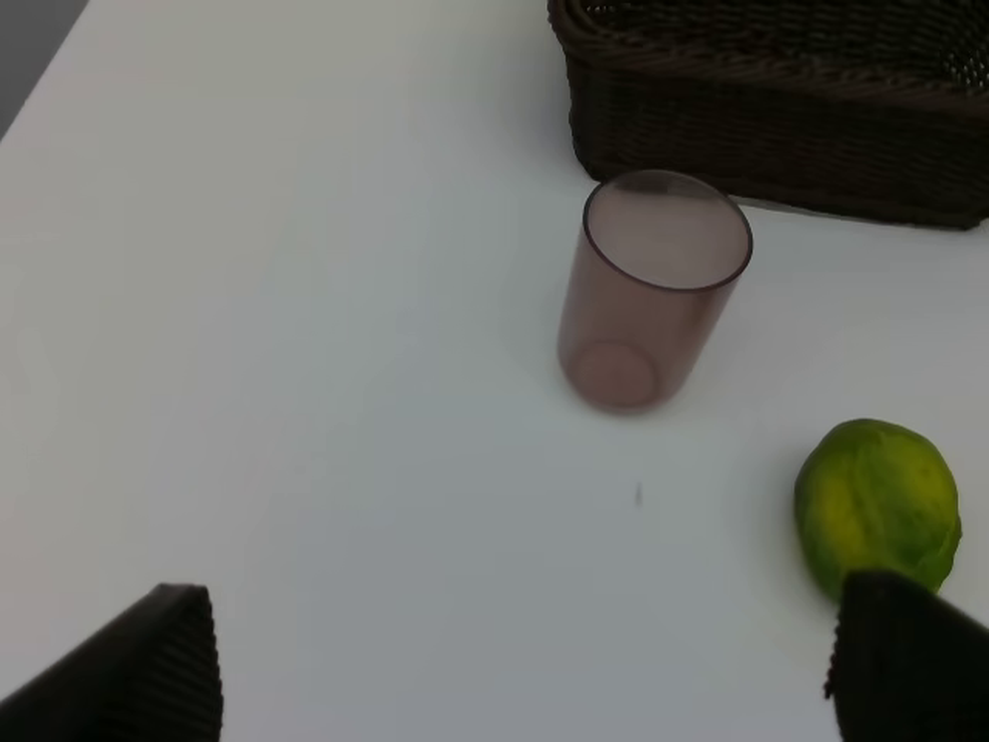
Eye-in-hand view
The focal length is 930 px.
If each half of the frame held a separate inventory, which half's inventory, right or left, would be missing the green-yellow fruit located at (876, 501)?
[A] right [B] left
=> B
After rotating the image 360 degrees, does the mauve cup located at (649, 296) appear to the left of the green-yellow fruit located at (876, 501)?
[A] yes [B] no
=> A
